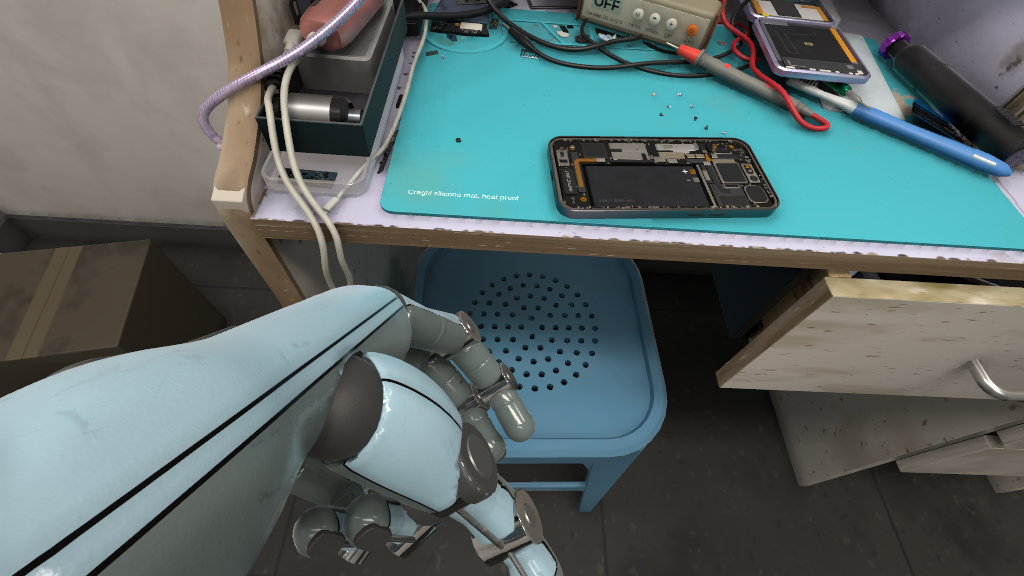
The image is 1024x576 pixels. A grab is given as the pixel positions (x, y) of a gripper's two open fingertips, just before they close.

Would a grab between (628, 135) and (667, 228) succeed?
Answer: Yes

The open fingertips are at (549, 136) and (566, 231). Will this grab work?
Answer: No

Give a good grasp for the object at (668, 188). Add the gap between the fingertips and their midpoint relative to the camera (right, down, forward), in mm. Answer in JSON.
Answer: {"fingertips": [[642, 135], [676, 229]], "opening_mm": 90, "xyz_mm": [99, -74, 301]}

